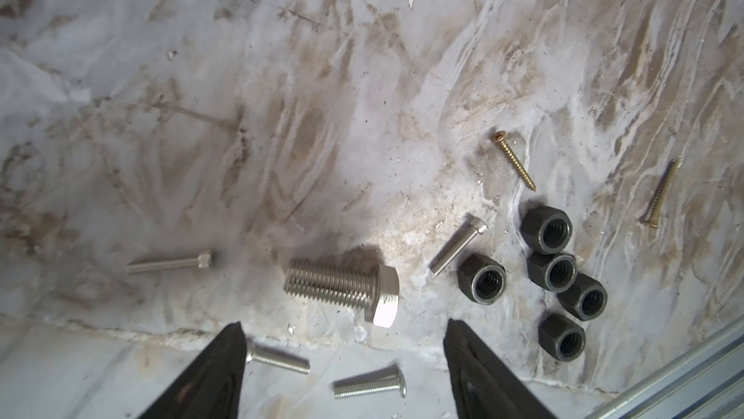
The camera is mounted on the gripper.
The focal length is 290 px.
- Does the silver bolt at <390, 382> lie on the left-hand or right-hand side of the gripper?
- right
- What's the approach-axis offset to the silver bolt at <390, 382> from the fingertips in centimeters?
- 3.0 cm
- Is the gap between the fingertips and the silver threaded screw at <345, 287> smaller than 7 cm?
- yep
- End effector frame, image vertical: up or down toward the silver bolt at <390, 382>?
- down
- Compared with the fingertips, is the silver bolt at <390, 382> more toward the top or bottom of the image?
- bottom
